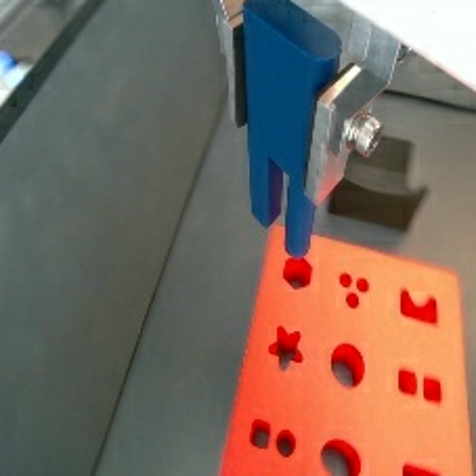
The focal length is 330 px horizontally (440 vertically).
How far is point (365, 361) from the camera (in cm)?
34.7
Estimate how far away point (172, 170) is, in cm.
48.4
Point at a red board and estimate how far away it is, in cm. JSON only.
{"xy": [357, 353], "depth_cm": 35.7}
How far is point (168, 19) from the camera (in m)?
0.526
